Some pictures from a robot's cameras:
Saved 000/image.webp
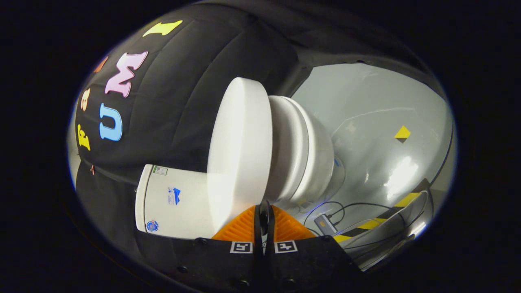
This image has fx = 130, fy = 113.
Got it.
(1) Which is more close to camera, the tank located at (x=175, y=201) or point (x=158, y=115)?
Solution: tank located at (x=175, y=201)
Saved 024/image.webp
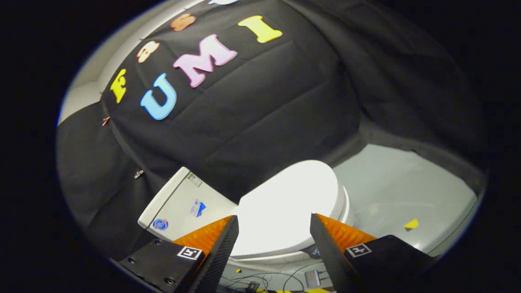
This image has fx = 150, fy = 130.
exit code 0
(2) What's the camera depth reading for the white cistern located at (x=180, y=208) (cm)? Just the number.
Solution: 40.5
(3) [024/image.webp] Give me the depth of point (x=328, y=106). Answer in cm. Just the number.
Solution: 79.5
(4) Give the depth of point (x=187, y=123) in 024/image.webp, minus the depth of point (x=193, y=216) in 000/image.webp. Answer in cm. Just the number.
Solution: 51.8
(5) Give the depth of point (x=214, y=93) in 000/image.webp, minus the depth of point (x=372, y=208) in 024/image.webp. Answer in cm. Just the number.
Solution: 15.8
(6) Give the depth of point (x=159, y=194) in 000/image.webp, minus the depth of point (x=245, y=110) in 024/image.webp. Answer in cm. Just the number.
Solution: -48.5
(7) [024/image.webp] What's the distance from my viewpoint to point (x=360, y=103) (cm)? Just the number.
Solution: 78.3
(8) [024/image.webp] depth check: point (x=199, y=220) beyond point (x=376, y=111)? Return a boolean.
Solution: False
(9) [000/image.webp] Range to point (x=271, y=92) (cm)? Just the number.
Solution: 76.6
